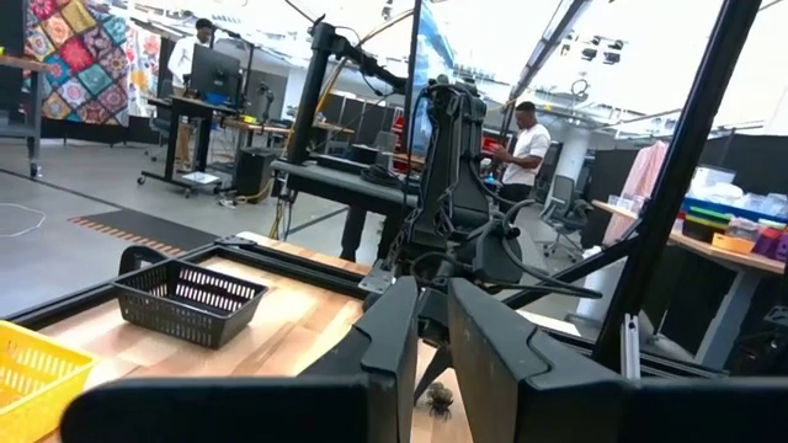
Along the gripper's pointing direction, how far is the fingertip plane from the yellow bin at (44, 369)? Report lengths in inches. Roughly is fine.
7 in from the fingertips.
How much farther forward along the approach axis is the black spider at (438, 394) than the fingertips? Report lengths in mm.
Approx. 297 mm.
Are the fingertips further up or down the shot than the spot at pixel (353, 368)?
The fingertips are further up in the shot.
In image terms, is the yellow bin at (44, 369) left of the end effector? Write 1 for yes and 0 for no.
1
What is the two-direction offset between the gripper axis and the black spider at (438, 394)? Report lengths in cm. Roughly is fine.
Go 4 cm right and 31 cm down.
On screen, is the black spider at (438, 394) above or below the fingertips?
The black spider at (438, 394) appears below the fingertips in the picture.
